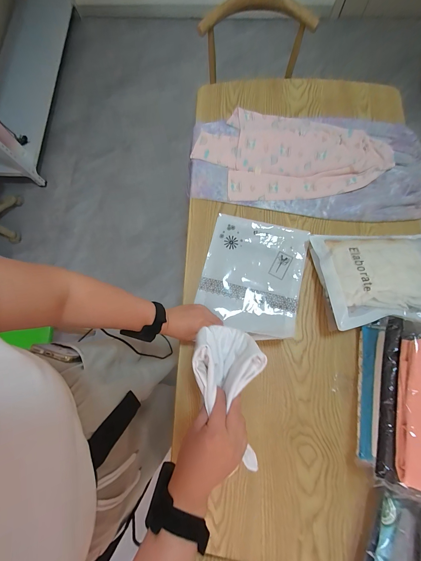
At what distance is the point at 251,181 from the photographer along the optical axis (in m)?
0.661

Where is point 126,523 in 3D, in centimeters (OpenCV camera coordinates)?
(-13.6, 39.4, 39.2)

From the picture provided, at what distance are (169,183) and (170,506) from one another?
1.485 metres

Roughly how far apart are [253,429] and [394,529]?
0.266m

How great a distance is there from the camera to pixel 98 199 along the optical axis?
1506 millimetres

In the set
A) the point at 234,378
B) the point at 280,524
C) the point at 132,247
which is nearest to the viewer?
the point at 234,378

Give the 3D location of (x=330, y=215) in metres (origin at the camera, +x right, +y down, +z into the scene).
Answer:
(0.313, -0.168, 0.630)

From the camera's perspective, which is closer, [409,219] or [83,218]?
[409,219]

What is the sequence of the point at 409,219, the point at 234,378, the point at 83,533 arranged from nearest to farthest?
1. the point at 83,533
2. the point at 234,378
3. the point at 409,219

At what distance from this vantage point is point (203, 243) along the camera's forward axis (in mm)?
642

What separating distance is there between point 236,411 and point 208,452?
0.062 metres

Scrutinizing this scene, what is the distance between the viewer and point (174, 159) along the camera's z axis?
145.6 cm

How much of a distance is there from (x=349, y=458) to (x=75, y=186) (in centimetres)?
184.3

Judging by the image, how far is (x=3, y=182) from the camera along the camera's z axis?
1521 millimetres

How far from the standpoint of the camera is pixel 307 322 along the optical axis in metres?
0.566

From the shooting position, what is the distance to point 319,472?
49.6 cm

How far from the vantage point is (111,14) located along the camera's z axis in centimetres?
192.2

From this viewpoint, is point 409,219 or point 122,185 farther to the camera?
point 122,185

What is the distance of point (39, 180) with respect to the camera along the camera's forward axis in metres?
1.493

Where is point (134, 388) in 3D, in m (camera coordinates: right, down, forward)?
(-0.145, 0.205, 0.461)

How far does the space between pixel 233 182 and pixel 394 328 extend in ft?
1.656

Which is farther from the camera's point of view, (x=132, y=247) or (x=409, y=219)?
(x=132, y=247)

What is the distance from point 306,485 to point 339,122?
0.911 meters
